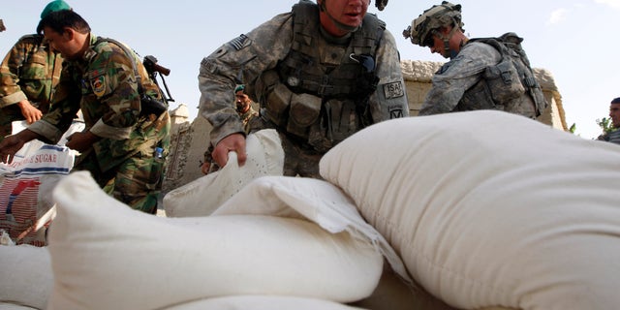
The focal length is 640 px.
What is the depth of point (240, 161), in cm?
222.8
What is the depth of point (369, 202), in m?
1.73
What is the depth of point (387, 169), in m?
1.70
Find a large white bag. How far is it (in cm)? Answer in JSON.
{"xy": [228, 177], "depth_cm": 216.9}
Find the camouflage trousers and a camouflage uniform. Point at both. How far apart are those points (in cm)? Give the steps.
Camouflage trousers: at (129, 180), depth ≈ 330.6 cm
Camouflage uniform: at (111, 124), depth ≈ 321.3 cm
Difference in the image plane ≈ 29.4 cm
Depth difference = 330.6 - 321.3 = 9.3 cm
Total distance = √(difference in the image plane² + depth difference²) = √(29.4² + 9.3²) = 30.8 cm
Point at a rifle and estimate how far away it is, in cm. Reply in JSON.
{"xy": [153, 76], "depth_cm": 386.1}
